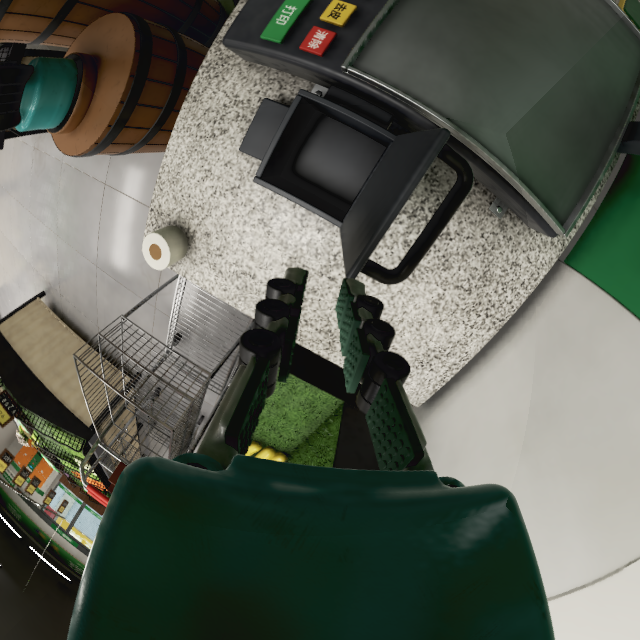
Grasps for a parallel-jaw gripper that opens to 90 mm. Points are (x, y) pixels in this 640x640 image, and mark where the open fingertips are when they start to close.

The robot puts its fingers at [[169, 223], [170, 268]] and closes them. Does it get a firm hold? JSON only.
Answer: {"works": true}

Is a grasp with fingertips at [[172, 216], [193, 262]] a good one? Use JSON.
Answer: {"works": false, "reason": "slips"}

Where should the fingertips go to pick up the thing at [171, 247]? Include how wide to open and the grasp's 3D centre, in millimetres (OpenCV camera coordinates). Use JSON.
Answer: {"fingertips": [[158, 223], [177, 268]], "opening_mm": 84, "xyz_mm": [-252, -123, 397]}

